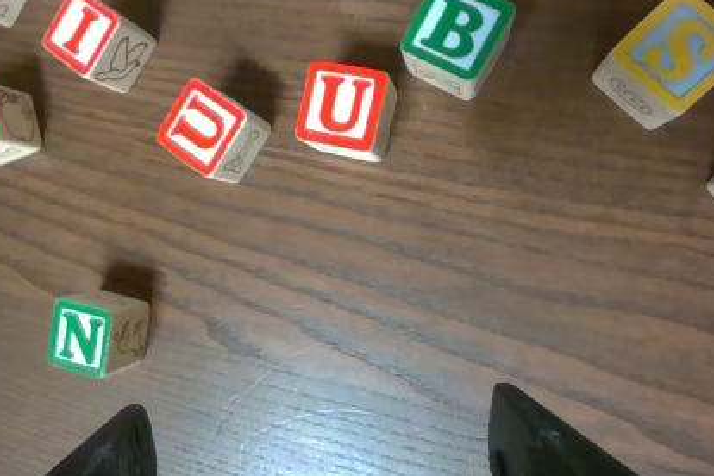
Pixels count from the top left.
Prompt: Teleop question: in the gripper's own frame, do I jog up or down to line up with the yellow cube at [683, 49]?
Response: up

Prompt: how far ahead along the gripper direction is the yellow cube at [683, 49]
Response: 4.5 inches

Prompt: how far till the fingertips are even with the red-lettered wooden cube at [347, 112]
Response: 5.3 inches

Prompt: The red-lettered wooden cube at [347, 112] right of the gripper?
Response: yes

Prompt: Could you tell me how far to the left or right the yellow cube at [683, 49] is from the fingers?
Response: right: 4.7 inches

